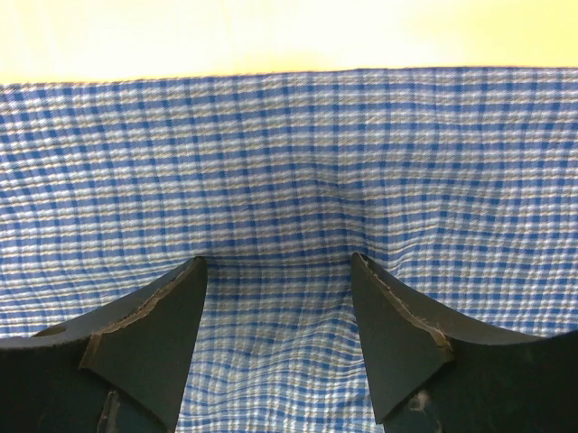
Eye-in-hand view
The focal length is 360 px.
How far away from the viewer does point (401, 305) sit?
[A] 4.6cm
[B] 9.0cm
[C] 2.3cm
B

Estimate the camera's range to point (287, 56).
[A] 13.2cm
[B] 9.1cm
A

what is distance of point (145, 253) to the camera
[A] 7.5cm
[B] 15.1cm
B

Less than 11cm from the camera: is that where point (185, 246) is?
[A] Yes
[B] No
B

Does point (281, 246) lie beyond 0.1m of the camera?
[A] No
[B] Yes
B

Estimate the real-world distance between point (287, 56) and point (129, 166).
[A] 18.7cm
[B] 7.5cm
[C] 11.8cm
B

